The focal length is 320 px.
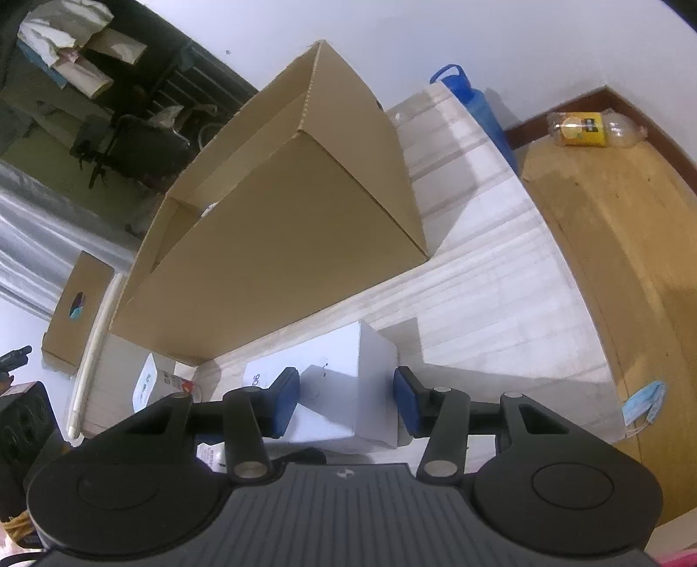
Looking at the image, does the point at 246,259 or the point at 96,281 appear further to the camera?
the point at 96,281

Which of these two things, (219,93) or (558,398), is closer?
(558,398)

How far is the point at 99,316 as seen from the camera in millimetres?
574

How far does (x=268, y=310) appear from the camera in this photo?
24.2cm

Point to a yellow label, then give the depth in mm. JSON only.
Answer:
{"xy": [586, 129], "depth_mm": 520}

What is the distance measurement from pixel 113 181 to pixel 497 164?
6.450ft

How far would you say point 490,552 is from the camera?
35mm

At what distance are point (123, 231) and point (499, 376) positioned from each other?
48.58 inches

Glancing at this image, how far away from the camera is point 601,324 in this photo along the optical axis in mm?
432

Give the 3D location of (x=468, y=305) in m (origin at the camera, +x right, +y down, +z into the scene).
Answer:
(0.065, 0.003, 0.170)

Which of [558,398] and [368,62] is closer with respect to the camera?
[558,398]

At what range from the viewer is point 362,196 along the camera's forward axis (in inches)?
6.14

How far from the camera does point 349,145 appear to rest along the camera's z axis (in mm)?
159

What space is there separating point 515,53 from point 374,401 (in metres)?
0.797

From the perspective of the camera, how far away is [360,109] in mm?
215

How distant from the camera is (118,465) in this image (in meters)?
0.048

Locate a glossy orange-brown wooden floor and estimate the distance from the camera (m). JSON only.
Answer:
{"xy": [610, 244], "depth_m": 0.465}

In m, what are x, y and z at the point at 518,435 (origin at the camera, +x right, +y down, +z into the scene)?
(0.039, 0.031, 0.063)

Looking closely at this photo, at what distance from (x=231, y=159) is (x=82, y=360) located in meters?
0.564

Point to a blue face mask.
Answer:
(645, 401)
